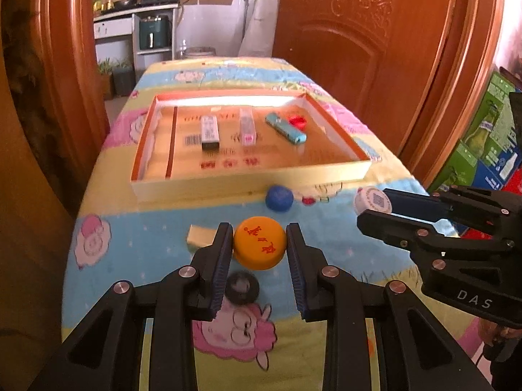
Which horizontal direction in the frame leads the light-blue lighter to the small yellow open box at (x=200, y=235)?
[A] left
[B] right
[A] left
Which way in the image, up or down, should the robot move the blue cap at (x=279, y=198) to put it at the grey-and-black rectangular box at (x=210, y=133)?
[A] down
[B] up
[B] up
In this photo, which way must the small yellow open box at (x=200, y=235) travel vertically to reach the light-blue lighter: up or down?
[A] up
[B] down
[A] up
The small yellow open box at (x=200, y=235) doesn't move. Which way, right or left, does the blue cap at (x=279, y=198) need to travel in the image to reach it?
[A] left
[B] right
[A] left
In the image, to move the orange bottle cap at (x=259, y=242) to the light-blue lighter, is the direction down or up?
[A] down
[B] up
[B] up
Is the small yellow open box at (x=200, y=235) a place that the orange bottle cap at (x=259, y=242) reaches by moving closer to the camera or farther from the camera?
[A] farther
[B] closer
[A] farther
